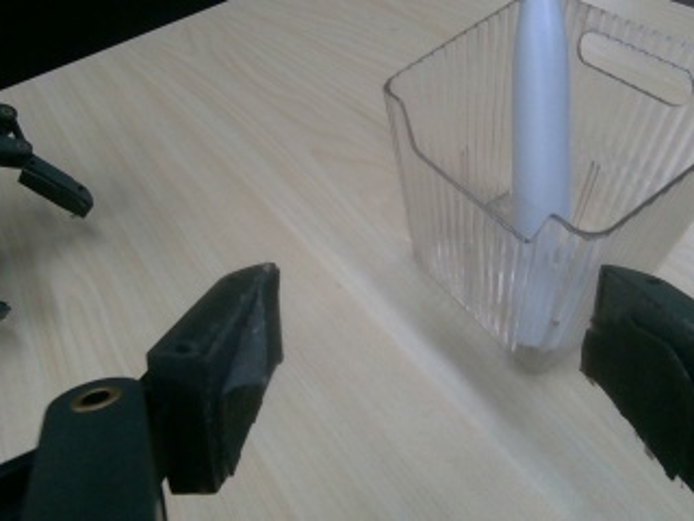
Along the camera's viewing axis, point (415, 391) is twenty-two centimetres out.
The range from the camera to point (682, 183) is thirteen centimetres.
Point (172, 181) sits thirty-four centimetres from the camera.
